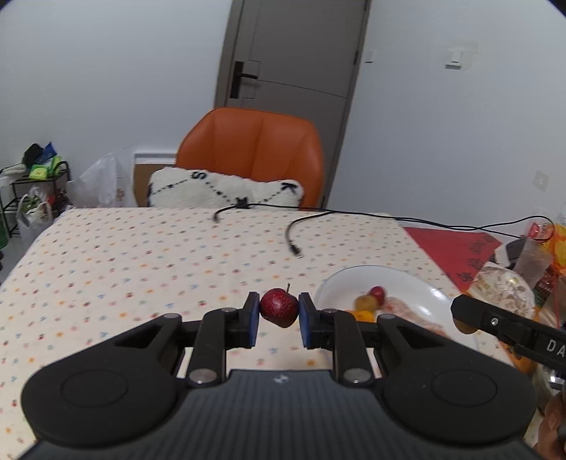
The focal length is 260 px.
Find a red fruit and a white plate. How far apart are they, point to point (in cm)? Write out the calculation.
Red fruit: pixel (278, 305), depth ≈ 14.1 cm
White plate: pixel (339, 293), depth ≈ 29.2 cm
Offset across the image ≈ 7.3 cm
Depth offset = 29.2 - 14.1 = 15.1 cm
Distance = sqrt(offset across the image^2 + depth offset^2) = sqrt(7.3^2 + 15.1^2) = 16.8 cm
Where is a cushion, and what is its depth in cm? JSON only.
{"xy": [173, 187], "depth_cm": 70.4}
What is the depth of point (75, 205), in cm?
120.9
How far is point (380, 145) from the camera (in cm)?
130.3
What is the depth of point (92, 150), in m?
1.294
